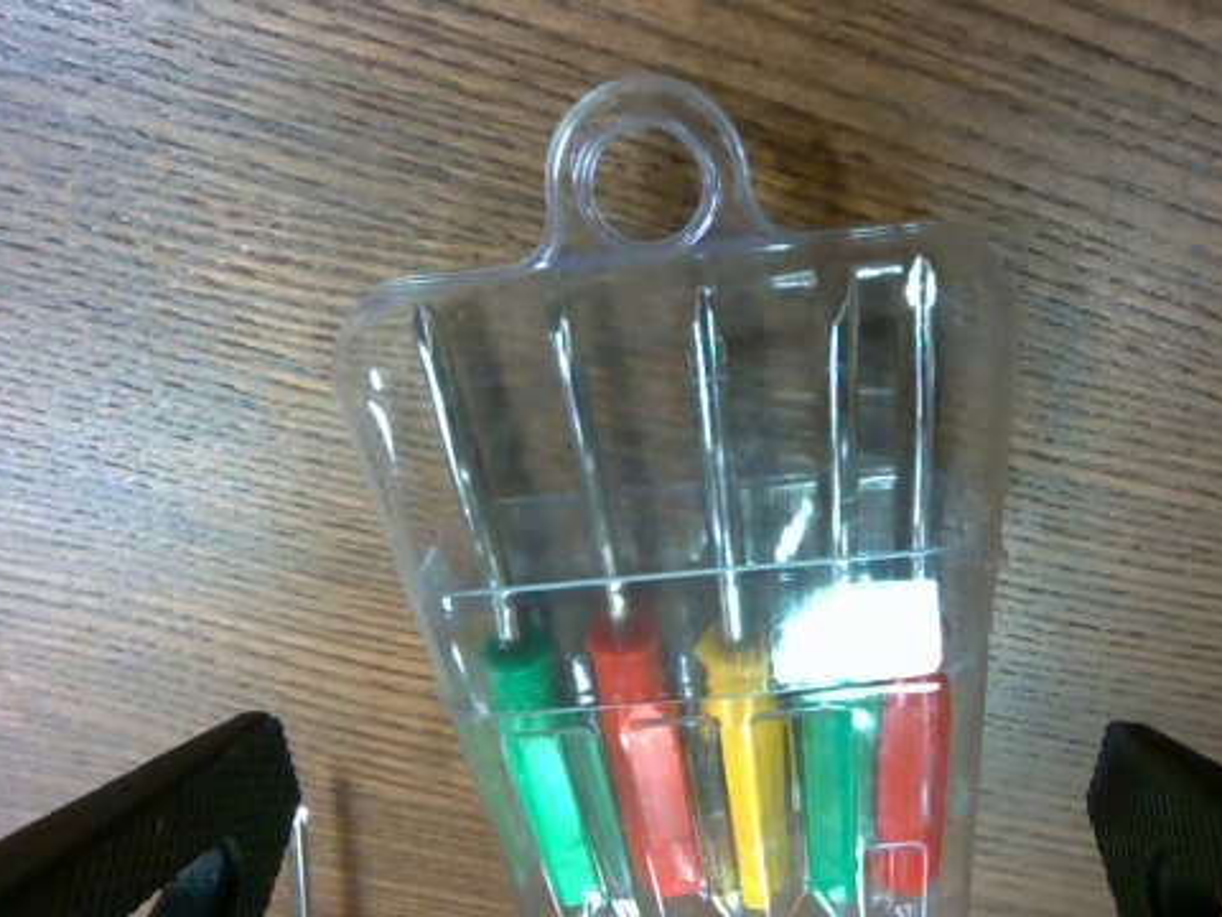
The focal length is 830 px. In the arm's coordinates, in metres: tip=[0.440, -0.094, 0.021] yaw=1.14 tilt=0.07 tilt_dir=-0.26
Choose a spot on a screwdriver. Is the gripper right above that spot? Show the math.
Screwdriver: pixel (627, 640)
Spot straight below the gripper: (693, 619)
Gap right in the image ≈ -0.010 m
Gap up in the image ≈ -0.003 m
Image right, in the arm's axes = (cos(yaw), sin(yaw)) = (cos(1.14), sin(1.14)) = (0.418, 0.909)
Image up, in the arm's axes = (-sin(yaw), cos(yaw)) = (-0.909, 0.418)
Move = gap right × image right + gap up × image up = -0.010 × (0.418, 0.909) + (-0.003) × (-0.909, 0.418) = (-0.001, -0.010) m
New position = tip + move = (0.440, -0.094) + (-0.001, -0.010) = (0.439, -0.104) m
Length of the move = √((-0.001)² + (-0.010)²) = 0.010 m
Lined up (within 0.02 m)? 0.010 < 0.02, so yes
